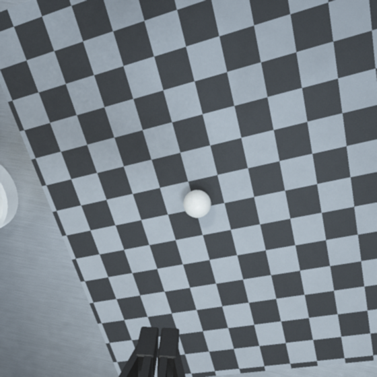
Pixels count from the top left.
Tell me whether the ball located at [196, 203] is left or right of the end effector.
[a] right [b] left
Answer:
a
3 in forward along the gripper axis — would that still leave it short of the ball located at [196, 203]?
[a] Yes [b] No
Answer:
a
